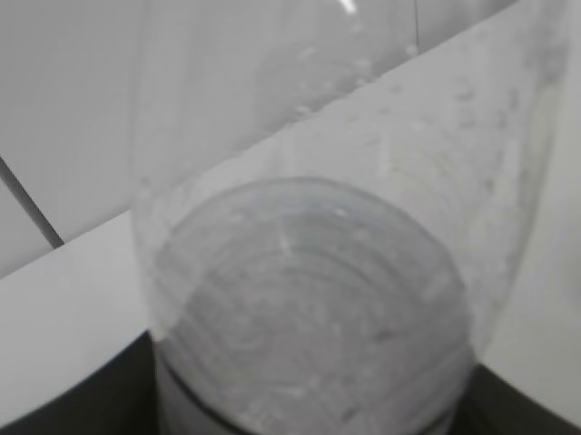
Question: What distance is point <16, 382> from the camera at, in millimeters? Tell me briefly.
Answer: The estimated depth of point <16, 382> from the camera is 253 millimeters.

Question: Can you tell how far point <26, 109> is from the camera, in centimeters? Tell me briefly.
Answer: Relative to the camera, point <26, 109> sits at a depth of 29.7 centimeters.

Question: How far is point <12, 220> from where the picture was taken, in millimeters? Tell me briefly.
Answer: Relative to the camera, point <12, 220> sits at a depth of 323 millimeters.

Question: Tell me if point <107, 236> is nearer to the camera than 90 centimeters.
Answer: yes

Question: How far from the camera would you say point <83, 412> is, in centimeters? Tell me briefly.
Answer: Point <83, 412> is at a depth of 6.9 centimeters.

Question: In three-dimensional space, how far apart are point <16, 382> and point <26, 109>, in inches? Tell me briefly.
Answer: Straight-line distance, point <16, 382> to point <26, 109>: 6.7 inches.

